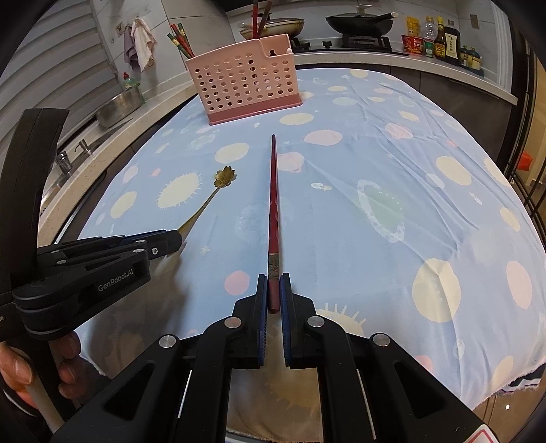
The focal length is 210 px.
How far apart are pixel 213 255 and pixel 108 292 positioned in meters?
0.097

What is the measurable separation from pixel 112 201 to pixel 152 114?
33.4 cm

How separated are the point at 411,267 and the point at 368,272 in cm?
3.3

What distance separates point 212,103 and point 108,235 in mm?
288

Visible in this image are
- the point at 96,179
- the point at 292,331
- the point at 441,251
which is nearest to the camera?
the point at 292,331

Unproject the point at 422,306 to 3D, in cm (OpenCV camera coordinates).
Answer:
(9.6, 5.0, 10.5)

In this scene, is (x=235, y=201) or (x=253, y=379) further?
(x=235, y=201)

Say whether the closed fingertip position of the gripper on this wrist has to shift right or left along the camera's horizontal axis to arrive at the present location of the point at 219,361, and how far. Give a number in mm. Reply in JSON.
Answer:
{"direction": "left", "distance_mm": 17}

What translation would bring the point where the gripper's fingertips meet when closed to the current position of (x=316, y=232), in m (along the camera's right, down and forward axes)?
(0.032, -0.033, 0.031)

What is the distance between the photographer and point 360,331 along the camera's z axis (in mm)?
108

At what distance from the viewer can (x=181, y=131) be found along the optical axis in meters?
0.383

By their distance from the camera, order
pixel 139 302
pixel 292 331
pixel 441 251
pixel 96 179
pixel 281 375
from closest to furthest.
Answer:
pixel 292 331
pixel 281 375
pixel 441 251
pixel 139 302
pixel 96 179

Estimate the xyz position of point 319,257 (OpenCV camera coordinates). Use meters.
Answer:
(0.032, 0.020, 0.147)

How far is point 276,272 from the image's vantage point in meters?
0.135

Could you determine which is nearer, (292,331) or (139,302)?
(292,331)

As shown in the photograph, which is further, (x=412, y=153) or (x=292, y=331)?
(x=412, y=153)

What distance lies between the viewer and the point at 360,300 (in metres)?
0.120

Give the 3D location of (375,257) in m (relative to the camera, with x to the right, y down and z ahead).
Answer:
(0.071, 0.020, 0.136)

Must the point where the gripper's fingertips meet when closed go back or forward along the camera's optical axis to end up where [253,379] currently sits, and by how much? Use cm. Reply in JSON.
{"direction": "back", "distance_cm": 2.8}

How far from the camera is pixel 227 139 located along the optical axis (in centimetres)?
29.8

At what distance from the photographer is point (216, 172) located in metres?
0.244

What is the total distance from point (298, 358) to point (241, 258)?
0.106 meters

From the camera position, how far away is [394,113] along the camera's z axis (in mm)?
268

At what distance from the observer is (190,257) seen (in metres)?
0.171

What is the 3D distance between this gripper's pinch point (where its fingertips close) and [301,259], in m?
0.031

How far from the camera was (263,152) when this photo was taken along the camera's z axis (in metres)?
0.250

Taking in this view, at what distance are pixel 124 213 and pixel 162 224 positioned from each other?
0.100 m
